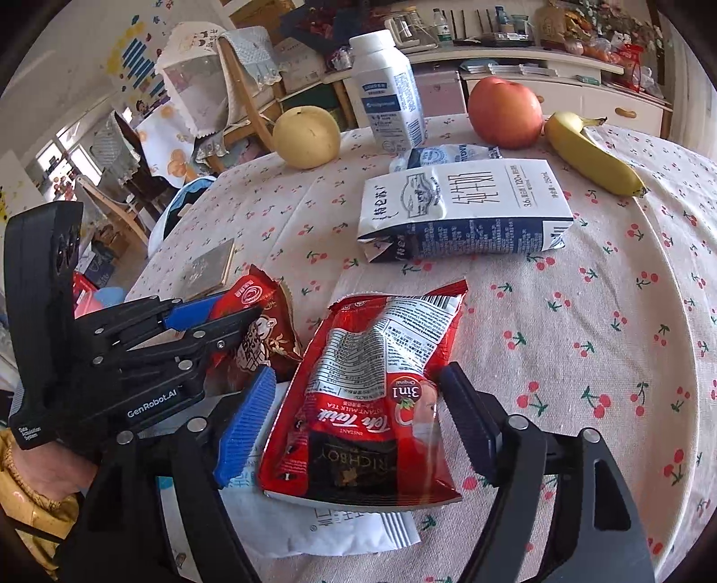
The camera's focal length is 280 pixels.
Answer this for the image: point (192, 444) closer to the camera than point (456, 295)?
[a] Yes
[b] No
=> a
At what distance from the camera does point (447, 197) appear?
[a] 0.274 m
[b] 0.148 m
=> b
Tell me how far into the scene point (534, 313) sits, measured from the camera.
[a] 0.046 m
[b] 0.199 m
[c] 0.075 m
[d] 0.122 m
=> d
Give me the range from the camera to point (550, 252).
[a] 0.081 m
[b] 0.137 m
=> b
